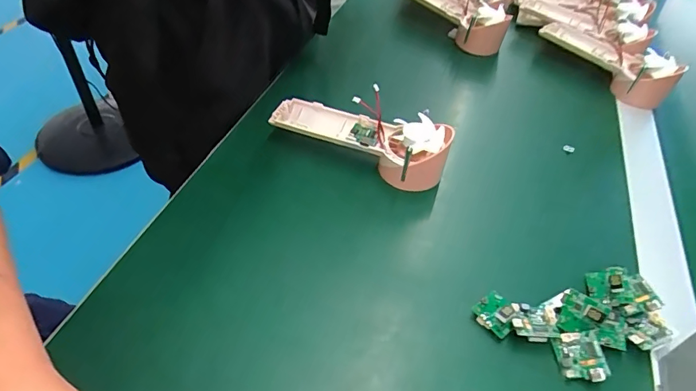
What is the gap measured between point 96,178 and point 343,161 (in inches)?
51.30

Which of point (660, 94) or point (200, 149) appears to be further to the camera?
point (660, 94)

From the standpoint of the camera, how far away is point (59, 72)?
133.0 cm

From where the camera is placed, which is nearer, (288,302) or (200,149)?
(288,302)

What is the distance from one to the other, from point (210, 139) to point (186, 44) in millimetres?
92

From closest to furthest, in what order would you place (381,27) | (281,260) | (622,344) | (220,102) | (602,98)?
1. (622,344)
2. (281,260)
3. (220,102)
4. (602,98)
5. (381,27)

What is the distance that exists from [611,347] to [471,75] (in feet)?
1.320

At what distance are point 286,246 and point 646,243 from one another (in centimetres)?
60.4

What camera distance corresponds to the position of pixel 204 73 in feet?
1.390

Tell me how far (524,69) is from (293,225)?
1.308 ft

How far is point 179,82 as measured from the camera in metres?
0.425

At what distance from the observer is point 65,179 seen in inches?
57.09

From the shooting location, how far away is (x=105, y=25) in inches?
16.07

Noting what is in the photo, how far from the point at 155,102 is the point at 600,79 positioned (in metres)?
0.549

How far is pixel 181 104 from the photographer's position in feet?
1.435

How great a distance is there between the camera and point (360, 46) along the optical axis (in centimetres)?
80.2

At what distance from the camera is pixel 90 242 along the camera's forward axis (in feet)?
5.009

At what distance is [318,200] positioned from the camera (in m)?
0.426

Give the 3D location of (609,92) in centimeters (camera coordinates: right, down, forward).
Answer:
(32.9, -12.9, 56.7)

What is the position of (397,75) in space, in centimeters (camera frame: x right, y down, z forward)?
(8.6, -20.8, 78.0)

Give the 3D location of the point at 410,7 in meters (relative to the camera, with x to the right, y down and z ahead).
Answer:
(0.091, -0.276, 0.661)

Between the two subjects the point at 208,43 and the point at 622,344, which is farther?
the point at 208,43

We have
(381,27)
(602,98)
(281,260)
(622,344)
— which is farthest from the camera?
(381,27)
